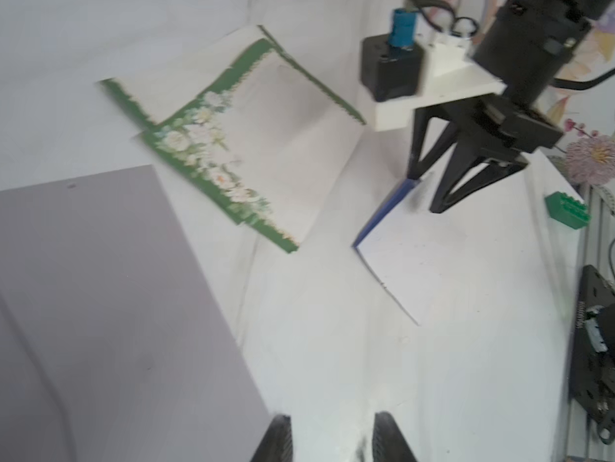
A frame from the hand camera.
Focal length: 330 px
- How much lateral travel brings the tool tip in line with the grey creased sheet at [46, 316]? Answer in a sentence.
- The left/right gap between the gripper fingers and the grey creased sheet at [46, 316] measures 143 millimeters left.
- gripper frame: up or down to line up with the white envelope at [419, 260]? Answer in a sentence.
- To aim directly at the white envelope at [419, 260], the end effector must shift, in its own frame, down.
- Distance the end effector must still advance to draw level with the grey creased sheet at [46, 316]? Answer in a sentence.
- Moving straight along its axis, the tool tip reaches the level of the grey creased sheet at [46, 316] after 69 millimeters.
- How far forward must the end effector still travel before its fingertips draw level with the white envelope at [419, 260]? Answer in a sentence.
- In the gripper's forward direction, the gap from the tips to the white envelope at [419, 260] measures 206 millimeters.
